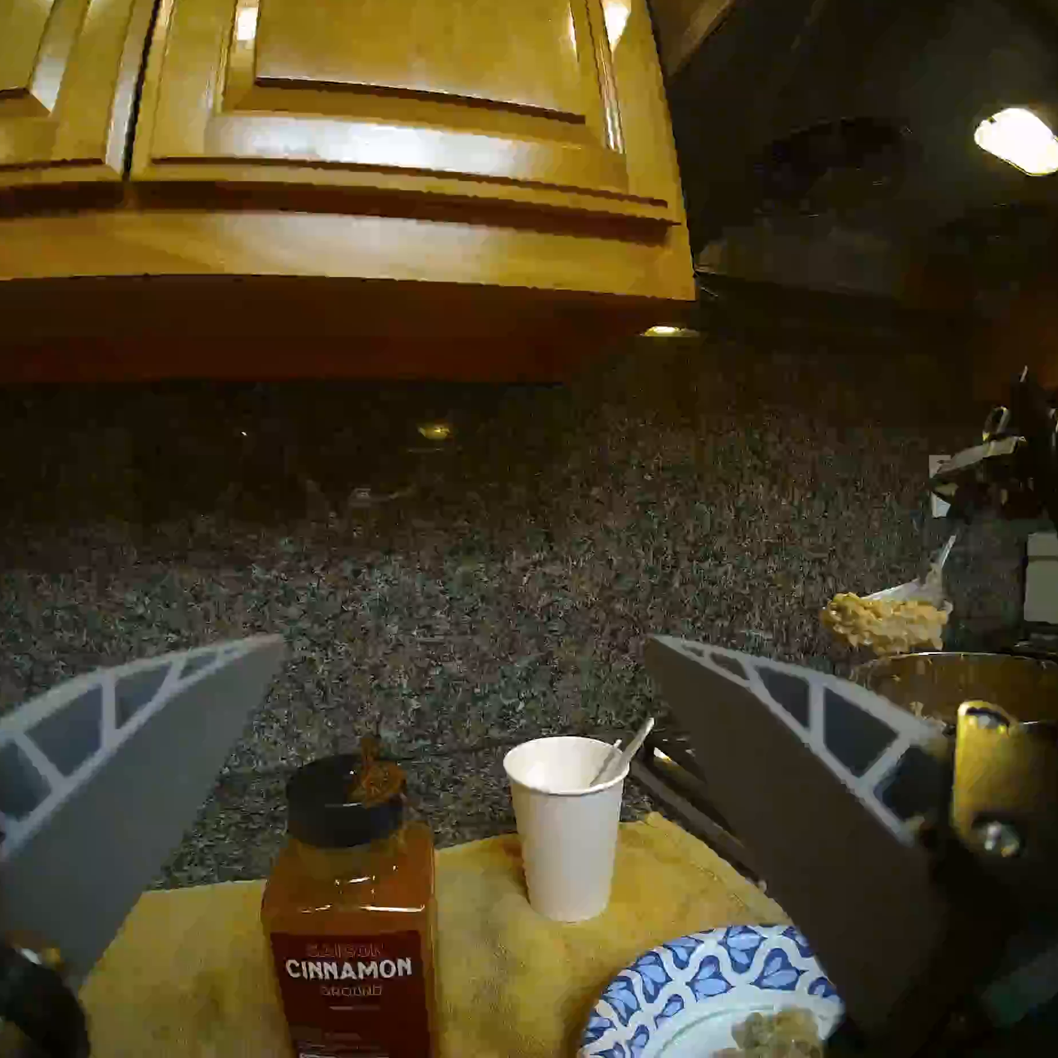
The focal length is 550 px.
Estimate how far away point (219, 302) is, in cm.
41.1
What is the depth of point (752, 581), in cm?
77.6
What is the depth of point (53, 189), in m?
0.33
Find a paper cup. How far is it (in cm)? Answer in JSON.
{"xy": [566, 816], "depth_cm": 34.1}
